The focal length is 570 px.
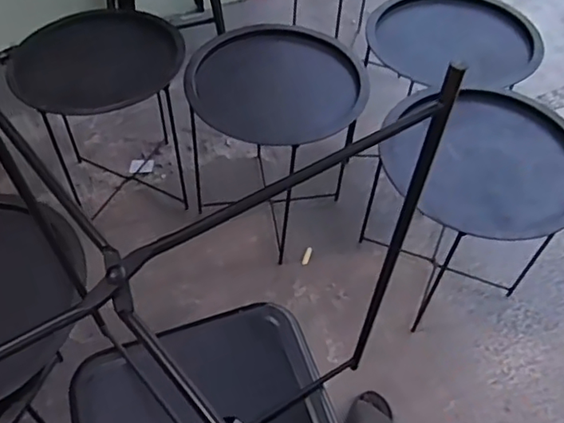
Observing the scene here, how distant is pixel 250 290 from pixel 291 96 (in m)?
0.560

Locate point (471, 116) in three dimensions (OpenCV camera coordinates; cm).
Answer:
(48.2, -24.3, 148.4)

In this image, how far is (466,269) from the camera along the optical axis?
5.975ft

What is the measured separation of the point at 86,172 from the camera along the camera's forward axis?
1939 millimetres

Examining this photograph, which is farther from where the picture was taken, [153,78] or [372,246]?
[372,246]

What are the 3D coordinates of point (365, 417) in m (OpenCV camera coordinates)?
(0.200, 0.492, 1.381)

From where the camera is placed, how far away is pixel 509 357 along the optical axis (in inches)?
65.70

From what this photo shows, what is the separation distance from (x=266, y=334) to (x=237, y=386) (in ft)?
0.246

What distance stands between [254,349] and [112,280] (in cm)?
48.0

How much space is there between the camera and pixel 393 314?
1.607 meters

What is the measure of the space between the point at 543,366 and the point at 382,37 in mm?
1029

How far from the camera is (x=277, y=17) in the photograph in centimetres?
229.6

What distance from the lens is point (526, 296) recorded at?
1.736 meters

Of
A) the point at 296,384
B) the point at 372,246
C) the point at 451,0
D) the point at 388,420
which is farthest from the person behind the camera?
the point at 372,246

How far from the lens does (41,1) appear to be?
2308 mm

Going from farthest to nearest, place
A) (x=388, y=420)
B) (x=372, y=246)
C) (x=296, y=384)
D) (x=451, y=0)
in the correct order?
(x=372, y=246) > (x=451, y=0) > (x=388, y=420) > (x=296, y=384)

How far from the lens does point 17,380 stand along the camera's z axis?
920 millimetres

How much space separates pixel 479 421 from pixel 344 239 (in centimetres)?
62.7

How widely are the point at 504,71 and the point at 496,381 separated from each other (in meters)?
0.854

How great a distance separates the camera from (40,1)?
230.5cm

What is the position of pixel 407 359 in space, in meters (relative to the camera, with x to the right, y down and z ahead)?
(0.344, 0.408, 1.593)
